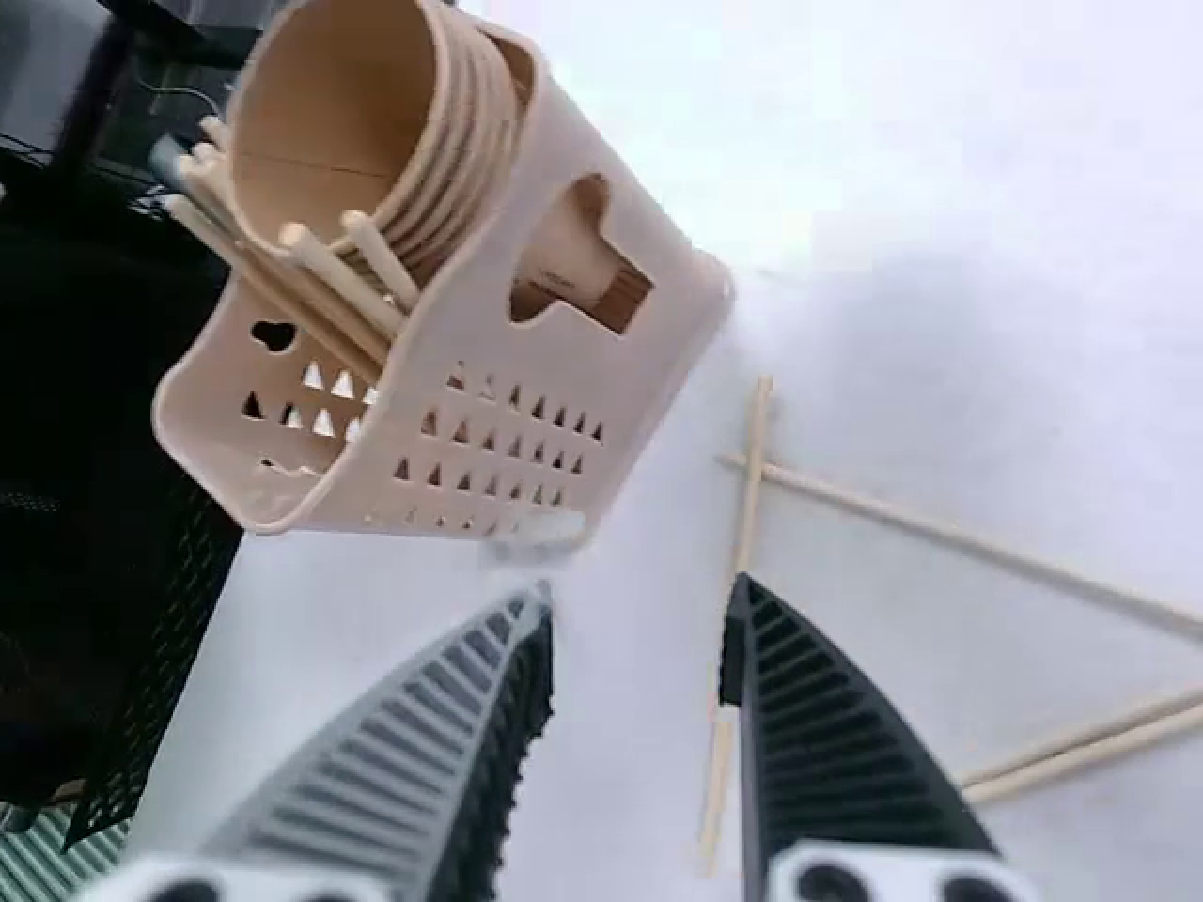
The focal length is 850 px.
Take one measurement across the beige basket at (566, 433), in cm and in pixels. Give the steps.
Real size ≈ 13.3 cm
Opposite edges: (297, 527), (628, 172)
Apparent size = √((628 − 297)² + (527 − 172)²) = 485 px
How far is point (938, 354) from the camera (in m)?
0.289
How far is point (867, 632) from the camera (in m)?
0.291
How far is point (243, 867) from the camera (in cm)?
7.5
